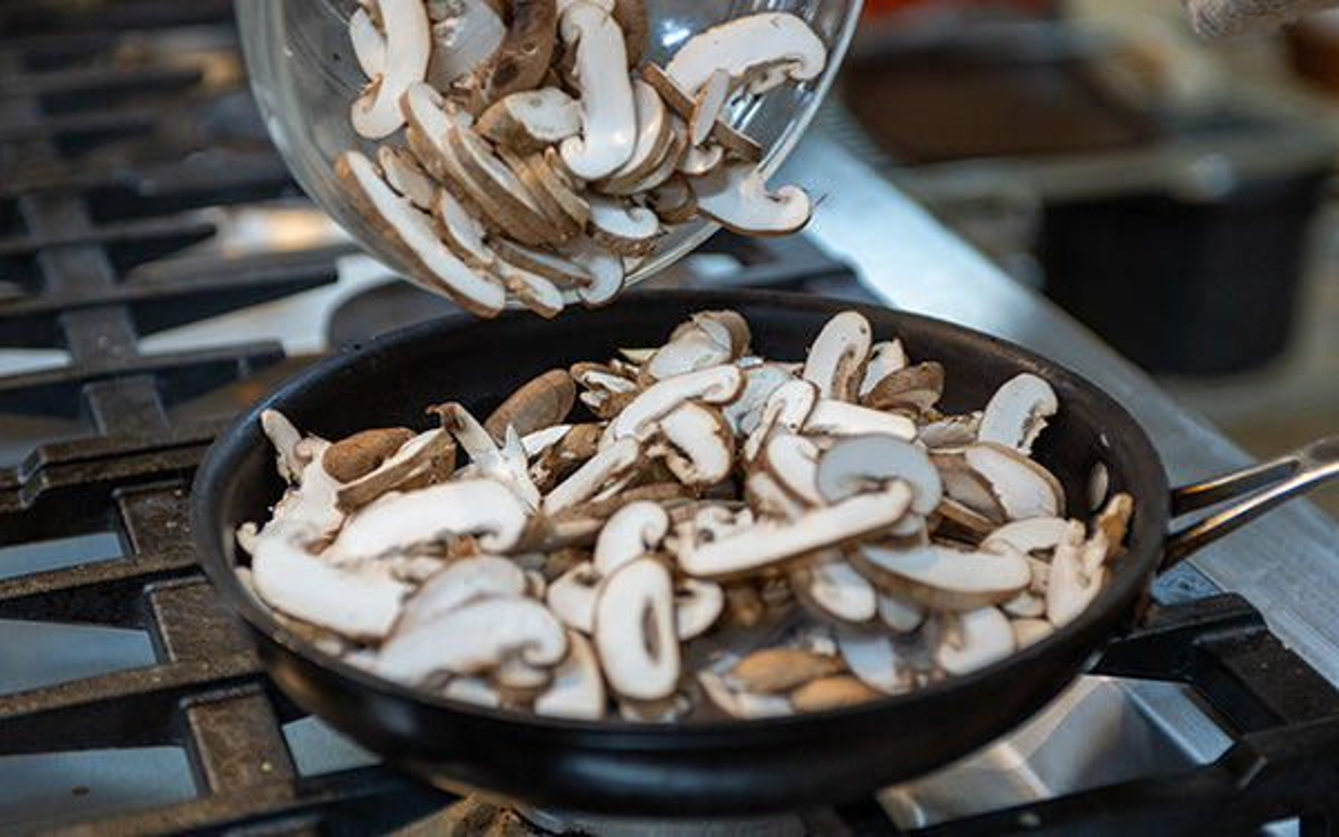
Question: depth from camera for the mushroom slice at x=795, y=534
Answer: The depth is 62.2 centimeters.

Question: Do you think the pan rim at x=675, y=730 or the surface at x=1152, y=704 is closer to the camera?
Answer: The pan rim at x=675, y=730 sits closer.

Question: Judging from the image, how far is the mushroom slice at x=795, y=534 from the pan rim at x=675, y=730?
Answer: approx 8.2 centimeters

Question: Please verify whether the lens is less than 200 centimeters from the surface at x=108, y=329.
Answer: Yes

